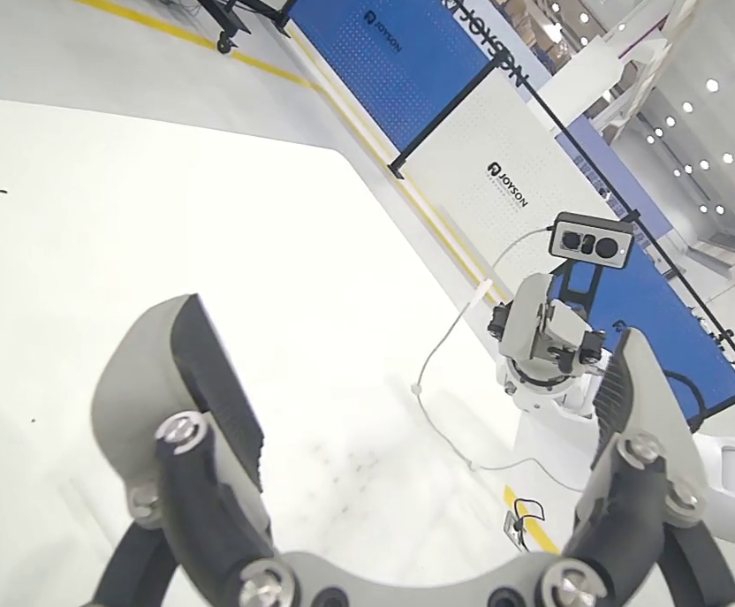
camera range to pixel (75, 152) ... 14.5 inches
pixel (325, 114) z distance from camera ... 122.2 inches
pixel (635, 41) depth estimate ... 193.6 inches
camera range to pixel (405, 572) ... 13.9 inches
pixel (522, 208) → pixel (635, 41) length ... 159.3 inches
